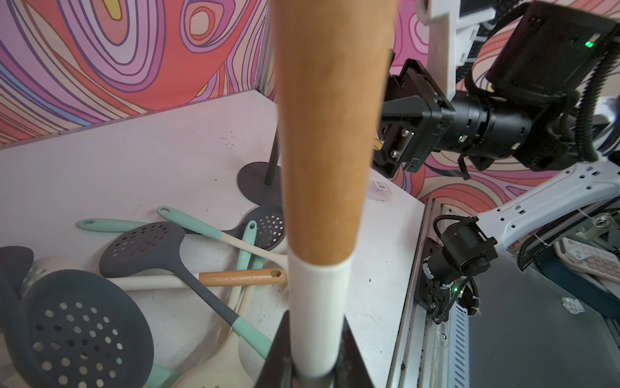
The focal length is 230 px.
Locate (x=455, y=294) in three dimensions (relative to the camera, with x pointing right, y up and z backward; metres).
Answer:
(0.290, -0.189, -0.458)

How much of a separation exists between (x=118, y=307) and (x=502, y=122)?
0.40 m

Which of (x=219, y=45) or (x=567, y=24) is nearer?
(x=567, y=24)

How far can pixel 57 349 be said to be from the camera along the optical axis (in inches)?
5.73

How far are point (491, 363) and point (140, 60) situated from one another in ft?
3.07

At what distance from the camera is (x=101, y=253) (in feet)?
1.08

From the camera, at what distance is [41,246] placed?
1.017ft

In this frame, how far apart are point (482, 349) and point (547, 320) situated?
0.27m

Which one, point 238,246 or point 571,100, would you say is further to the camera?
point 238,246

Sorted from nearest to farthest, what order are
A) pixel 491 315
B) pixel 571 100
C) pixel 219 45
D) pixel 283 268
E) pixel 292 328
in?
pixel 292 328
pixel 571 100
pixel 283 268
pixel 491 315
pixel 219 45

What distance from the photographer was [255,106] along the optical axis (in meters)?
0.77

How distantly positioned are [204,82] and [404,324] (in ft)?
2.55

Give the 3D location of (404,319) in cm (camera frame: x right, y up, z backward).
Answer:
(17.5, -21.8, -42.6)

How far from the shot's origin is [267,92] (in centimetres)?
90.8

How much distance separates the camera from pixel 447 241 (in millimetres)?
454

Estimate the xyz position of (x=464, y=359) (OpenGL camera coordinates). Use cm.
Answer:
(27.7, -27.8, -41.0)

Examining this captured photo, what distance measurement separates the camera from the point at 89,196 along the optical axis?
0.38 metres

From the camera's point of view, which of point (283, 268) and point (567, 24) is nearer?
point (567, 24)

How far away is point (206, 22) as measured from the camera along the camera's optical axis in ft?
1.98

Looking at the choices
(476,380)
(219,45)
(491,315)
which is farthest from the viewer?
(219,45)

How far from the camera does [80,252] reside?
0.32m

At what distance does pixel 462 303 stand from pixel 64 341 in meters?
0.62

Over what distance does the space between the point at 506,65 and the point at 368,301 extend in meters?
0.37
